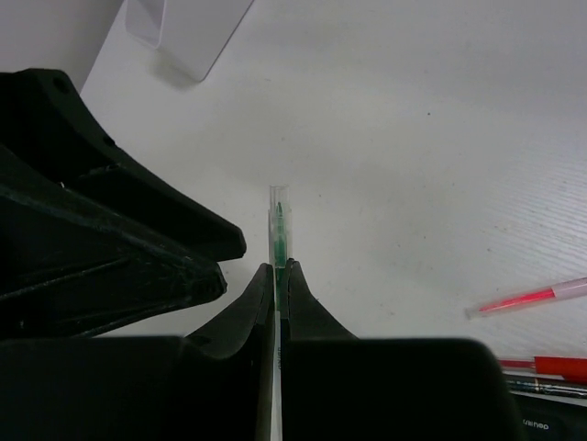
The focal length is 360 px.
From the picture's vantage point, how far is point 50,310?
0.431 feet

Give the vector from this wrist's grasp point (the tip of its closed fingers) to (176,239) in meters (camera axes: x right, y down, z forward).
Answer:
(-0.049, -0.012, 0.015)

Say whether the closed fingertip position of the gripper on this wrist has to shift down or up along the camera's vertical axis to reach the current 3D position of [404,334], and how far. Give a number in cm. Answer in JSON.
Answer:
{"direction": "down", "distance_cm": 6.4}

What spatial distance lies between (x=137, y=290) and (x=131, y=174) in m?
0.06

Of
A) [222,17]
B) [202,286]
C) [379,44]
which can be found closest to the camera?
[202,286]

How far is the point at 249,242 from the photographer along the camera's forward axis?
14.25 inches

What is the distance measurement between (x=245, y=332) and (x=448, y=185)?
0.24 meters

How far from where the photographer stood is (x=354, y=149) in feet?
1.08

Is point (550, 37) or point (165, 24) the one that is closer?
point (550, 37)

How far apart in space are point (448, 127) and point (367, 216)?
0.10m

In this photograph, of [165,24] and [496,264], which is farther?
[165,24]

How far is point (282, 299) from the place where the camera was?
0.10 metres

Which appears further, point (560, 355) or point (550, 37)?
point (550, 37)

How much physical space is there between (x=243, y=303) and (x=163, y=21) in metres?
0.39

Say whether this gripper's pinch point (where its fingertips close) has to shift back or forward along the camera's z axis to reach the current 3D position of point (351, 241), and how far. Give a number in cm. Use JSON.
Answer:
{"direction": "forward", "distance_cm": 16.0}

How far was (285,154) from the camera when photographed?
1.199ft

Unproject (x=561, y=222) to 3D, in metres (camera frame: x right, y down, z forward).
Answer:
(0.177, 0.000, 0.238)

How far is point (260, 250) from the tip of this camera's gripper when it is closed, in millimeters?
207

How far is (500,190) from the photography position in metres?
0.26

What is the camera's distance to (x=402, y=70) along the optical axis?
1.059ft

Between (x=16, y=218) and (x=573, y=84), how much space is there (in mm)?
332

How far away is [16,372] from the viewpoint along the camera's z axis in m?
0.03

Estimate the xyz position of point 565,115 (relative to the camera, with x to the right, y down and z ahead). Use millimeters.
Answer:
(189, -76, 251)

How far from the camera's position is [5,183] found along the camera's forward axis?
0.11m

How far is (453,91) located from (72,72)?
0.67m

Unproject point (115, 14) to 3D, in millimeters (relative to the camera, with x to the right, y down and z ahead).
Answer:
(-346, -401, 688)

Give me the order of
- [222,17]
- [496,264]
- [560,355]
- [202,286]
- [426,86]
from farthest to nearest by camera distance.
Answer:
[222,17] > [426,86] > [496,264] > [560,355] > [202,286]
